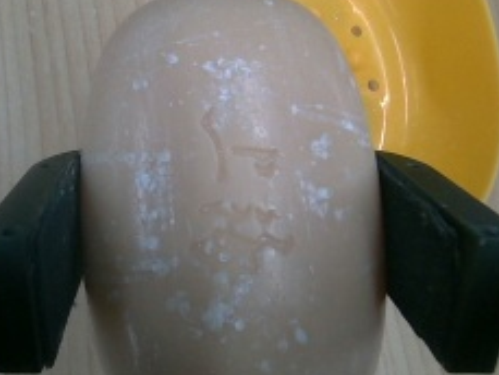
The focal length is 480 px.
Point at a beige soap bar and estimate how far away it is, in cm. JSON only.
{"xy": [232, 227], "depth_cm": 6.8}
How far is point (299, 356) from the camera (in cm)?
6.7
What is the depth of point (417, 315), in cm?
7.6
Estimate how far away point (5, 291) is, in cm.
6.5
